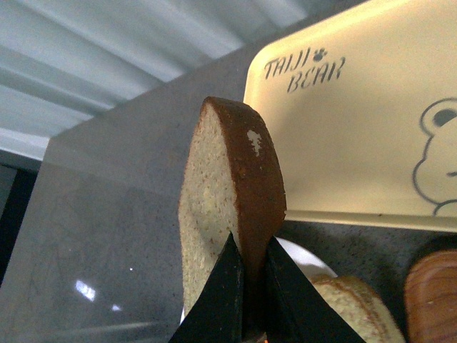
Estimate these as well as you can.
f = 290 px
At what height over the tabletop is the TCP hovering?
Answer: roughly 17.7 centimetres
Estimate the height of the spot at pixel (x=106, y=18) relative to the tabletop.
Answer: roughly 14.8 centimetres
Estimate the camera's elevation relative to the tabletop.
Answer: roughly 25.8 centimetres
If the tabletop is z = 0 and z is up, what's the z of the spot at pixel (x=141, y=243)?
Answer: roughly 0.0 centimetres
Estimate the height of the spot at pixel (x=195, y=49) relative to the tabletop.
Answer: roughly 2.7 centimetres
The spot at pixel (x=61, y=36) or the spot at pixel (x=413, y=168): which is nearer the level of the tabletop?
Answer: the spot at pixel (x=413, y=168)
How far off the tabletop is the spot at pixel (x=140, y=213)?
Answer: roughly 0.0 centimetres
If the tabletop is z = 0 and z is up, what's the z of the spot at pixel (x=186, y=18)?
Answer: roughly 7.6 centimetres
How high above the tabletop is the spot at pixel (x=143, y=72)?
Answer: roughly 4.1 centimetres
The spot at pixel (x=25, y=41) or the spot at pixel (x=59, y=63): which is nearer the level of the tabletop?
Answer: the spot at pixel (x=59, y=63)
